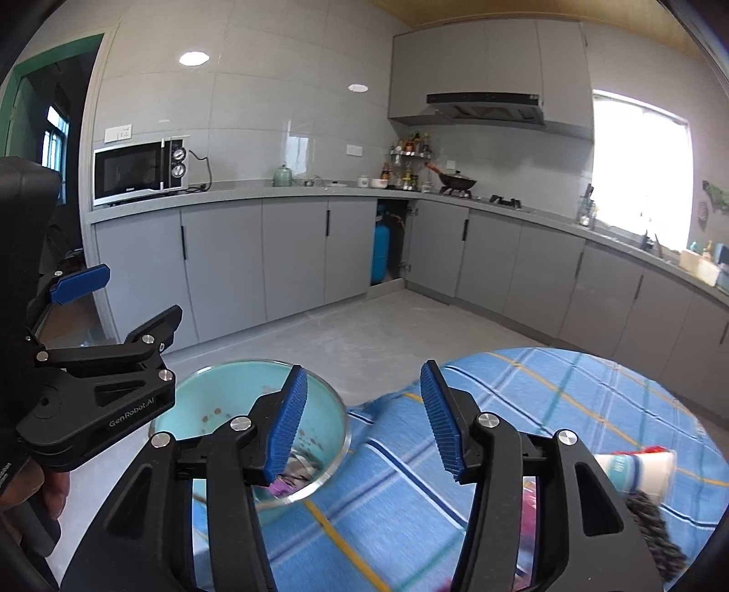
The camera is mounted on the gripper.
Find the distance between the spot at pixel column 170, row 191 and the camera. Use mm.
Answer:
It's roughly 952 millimetres from the lens.
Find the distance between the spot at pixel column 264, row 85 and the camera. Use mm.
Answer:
It's roughly 1389 millimetres from the lens.
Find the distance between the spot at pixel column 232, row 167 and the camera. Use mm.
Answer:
It's roughly 1498 millimetres from the lens.
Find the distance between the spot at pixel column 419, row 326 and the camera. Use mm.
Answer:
It's roughly 1732 millimetres from the lens.
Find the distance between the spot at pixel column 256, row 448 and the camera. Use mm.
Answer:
It's roughly 67 millimetres from the lens.
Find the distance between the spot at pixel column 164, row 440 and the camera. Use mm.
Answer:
It's roughly 60 millimetres from the lens.
